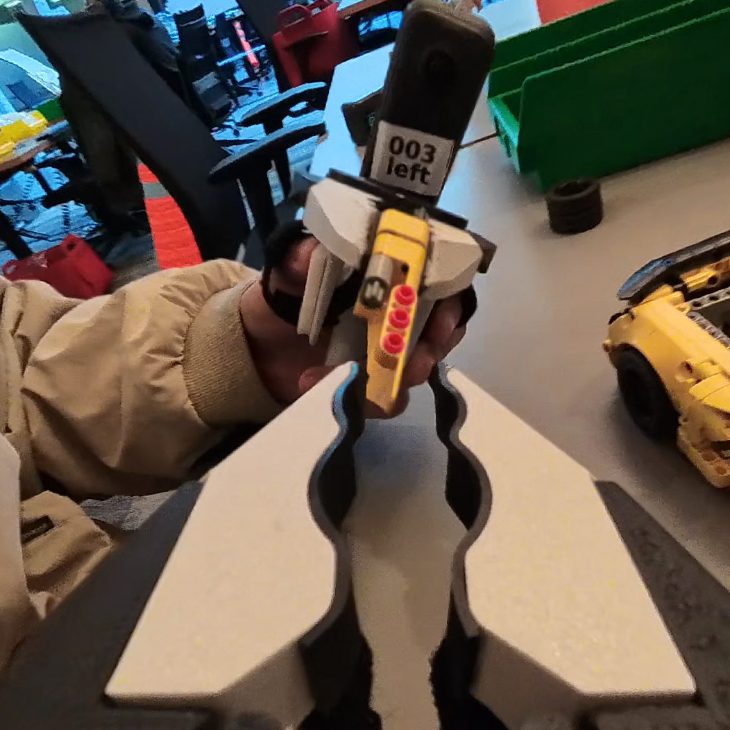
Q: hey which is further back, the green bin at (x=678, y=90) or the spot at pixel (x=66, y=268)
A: The spot at pixel (x=66, y=268)
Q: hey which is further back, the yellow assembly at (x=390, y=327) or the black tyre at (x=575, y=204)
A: The black tyre
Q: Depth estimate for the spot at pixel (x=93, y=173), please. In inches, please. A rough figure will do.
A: 121 inches
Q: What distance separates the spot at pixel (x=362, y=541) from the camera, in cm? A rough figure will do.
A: 28 centimeters
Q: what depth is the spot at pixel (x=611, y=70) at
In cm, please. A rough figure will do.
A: 47 centimeters
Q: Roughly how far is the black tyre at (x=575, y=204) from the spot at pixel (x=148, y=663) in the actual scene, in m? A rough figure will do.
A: 0.46 meters
